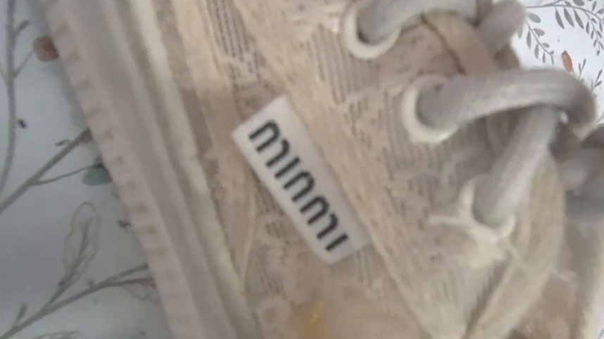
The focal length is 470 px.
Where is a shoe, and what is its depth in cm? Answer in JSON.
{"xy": [298, 81], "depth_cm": 8.8}
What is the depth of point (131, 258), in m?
0.111
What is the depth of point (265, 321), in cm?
9.9
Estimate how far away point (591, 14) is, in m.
0.209
